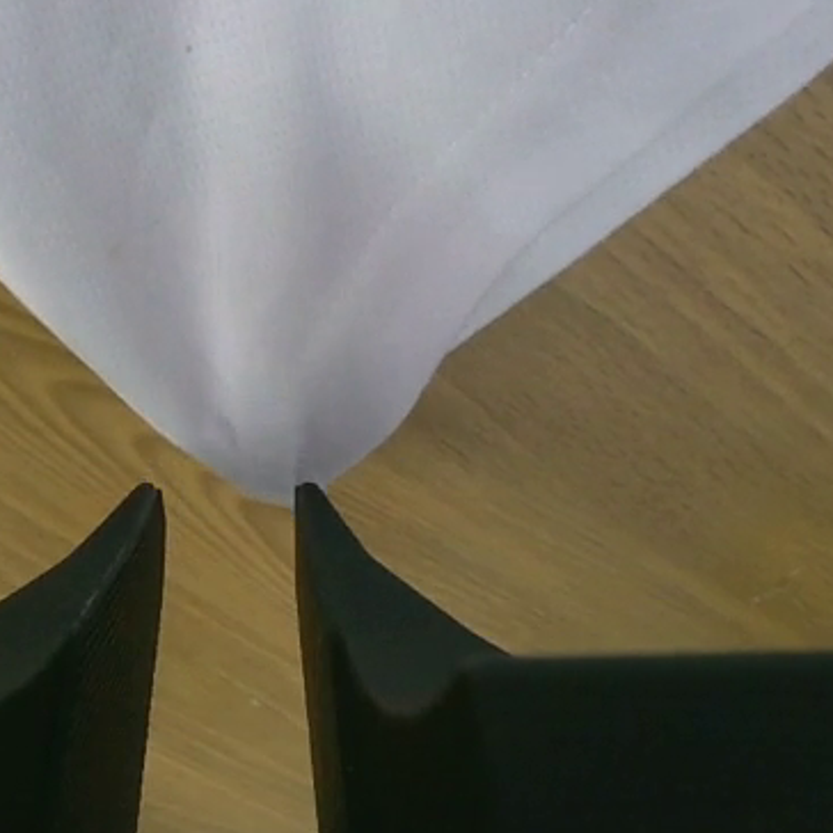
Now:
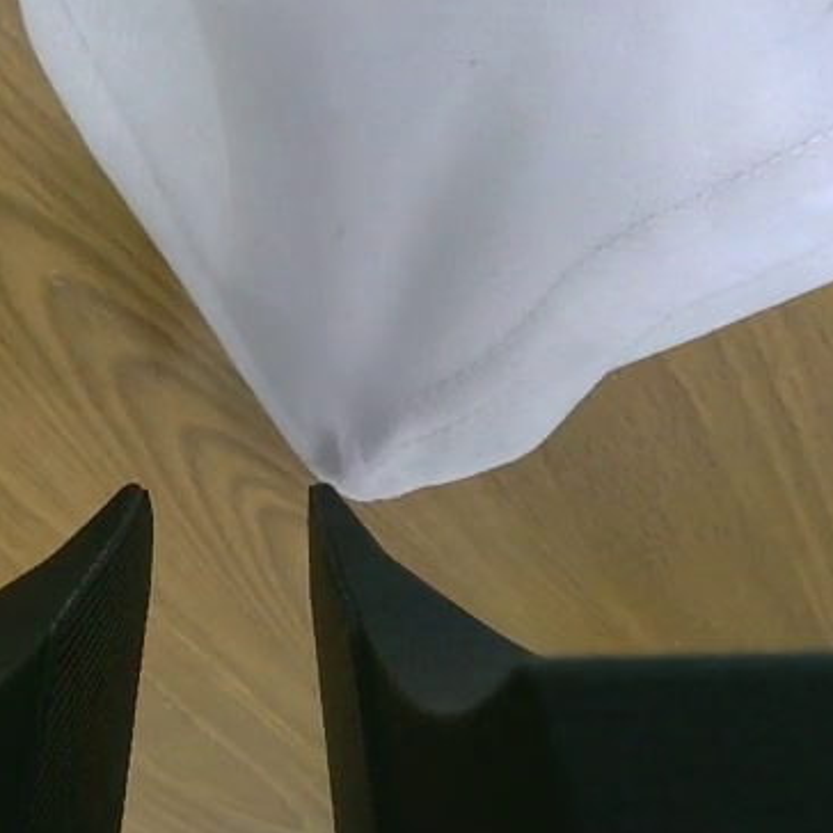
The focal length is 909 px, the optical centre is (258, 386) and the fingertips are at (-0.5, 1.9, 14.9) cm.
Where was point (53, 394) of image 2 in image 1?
[15, 425]
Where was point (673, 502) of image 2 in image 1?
[662, 441]
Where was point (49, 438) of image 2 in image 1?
[31, 463]
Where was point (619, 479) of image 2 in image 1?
[583, 425]
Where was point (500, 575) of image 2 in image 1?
[507, 543]
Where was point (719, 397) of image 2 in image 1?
[650, 317]
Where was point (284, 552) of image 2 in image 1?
[282, 545]
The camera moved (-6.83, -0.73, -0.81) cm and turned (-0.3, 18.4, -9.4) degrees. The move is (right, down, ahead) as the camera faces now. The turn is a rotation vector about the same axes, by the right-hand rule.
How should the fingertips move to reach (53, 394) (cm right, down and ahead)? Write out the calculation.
In image 1: (15, 425)
Lens distortion: small
Without the rotation = (15, 425) rotated by (0.3, -18.4, 9.4) degrees = (-343, 353)
Parallax in x = -343 - 53 = -396 px
Pixels from centre = -343 - 258 = -601 px
Depth = (focal length * move right - pixels from centre * move ahead) / parallax = (909 * (-6.83) - (-601) * (-0.81)) / (-396) = (-6208.47 - 486.81) / (-396) = -6695.28 / (-396) = 16.9 cm
Right of the camera = (x - centre x) * depth / focal length = (53 - 258) * 16.9 / 909 = -3.8 cm
Down from the camera = (y - centre y) * depth / focal length = (394 - 386) * 16.9 / 909 = 0.1 cm
Offset = (right, down, depth) - fingertips = (-3.8, 0.1, 16.9) - (-0.5, 1.9, 14.9) = (-3.3, -1.8, 2.0) cm
Between the fingers? no
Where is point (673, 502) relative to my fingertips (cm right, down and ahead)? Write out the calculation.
In image 1: (662, 441)
Lens distortion: small
Without the rotation = (662, 441) rotated by (0.3, -18.4, 9.4) degrees = (335, 469)
Parallax in x = 335 - 673 = -338 px
Pixels from centre = 335 - 258 = 77 px
Depth = (focal length * move right - pixels from centre * move ahead) / parallax = (909 * (-6.83) - 77 * (-0.81)) / (-338) = (-6208.47 - (-62.37)) / (-338) = -6146.1 / (-338) = 18.2 cm
Right of the camera = (x - centre x) * depth / focal length = (673 - 258) * 18.2 / 909 = 8.3 cm
Down from the camera = (y - centre y) * depth / focal length = (502 - 386) * 18.2 / 909 = 2.3 cm
Offset = (right, down, depth) - fingertips = (8.3, 2.3, 18.2) - (-0.5, 1.9, 14.9) = (8.8, 0.4, 3.3) cm
Between the fingers? no
